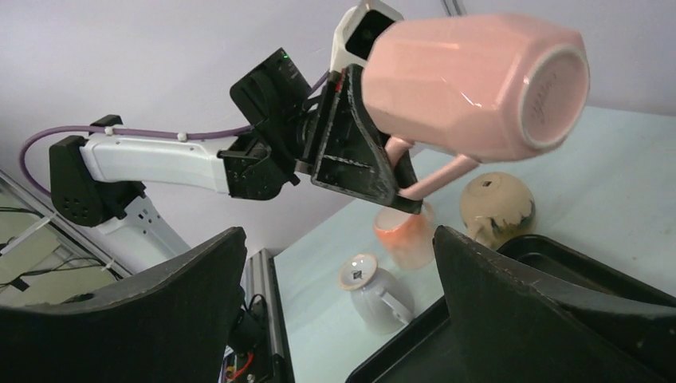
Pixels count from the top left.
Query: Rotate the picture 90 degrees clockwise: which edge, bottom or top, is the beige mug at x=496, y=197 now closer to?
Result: Bottom
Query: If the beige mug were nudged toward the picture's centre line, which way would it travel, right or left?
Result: Left
